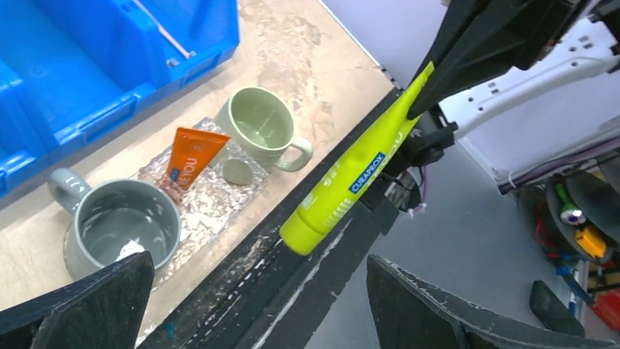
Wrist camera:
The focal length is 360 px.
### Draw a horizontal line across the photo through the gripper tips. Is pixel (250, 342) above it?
No.

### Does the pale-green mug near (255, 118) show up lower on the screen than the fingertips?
No.

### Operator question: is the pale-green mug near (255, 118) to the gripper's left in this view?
Yes.

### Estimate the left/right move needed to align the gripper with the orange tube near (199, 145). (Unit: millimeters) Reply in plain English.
In the left-right direction, the orange tube near (199, 145) is displaced from the claw by 61 millimeters left.

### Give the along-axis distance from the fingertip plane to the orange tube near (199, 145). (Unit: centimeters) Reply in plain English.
Depth-wise, along the approach, the orange tube near (199, 145) lies in front of the fingers by 17 centimeters.

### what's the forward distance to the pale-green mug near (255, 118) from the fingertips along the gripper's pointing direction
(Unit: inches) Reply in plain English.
Counting only the direction the gripper points, the pale-green mug near (255, 118) is ahead of the jaw tips by 13 inches.

